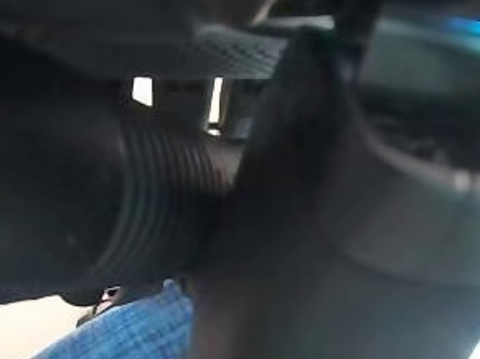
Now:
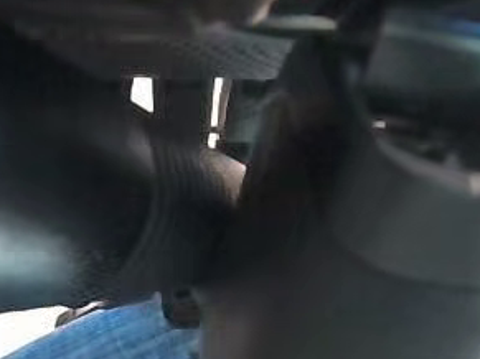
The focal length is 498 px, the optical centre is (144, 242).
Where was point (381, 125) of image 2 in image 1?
on the gripper
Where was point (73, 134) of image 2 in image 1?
on the gripper
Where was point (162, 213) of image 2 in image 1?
on the gripper
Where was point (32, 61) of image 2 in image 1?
on the gripper
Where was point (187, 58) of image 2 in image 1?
on the gripper
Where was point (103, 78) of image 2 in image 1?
on the gripper
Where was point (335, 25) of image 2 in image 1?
on the gripper
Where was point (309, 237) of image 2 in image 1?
on the gripper
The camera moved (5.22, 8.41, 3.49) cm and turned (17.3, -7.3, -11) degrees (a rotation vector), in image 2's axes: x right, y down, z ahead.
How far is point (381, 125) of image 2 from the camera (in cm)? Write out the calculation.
In image 1: it moves with the camera, so can't triangulate
Depth ≈ 5.8 cm
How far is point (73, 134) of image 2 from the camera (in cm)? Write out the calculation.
In image 1: it moves with the camera, so can't triangulate
Depth ≈ 5.8 cm
